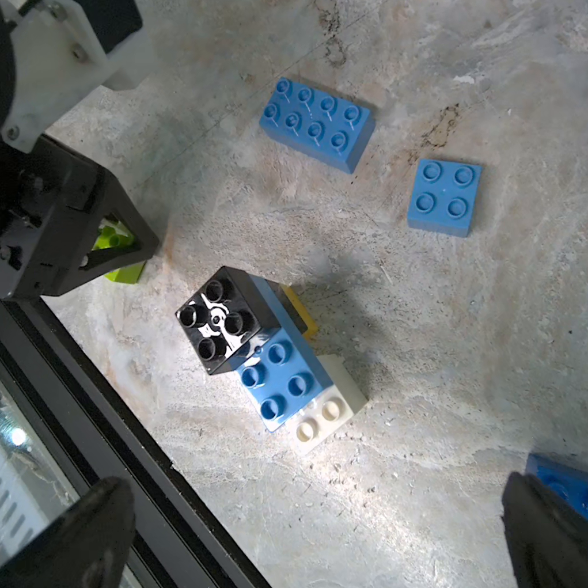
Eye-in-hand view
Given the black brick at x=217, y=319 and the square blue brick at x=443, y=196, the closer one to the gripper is the black brick.
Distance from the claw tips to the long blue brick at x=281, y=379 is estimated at 79 mm.
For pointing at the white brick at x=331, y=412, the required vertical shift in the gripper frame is down.
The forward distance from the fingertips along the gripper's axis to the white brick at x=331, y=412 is 85 mm.
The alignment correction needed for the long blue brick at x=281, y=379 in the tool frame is 14 mm left and 29 mm down.
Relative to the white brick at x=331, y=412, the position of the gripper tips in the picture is lower.
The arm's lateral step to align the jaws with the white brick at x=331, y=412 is 9 mm right.
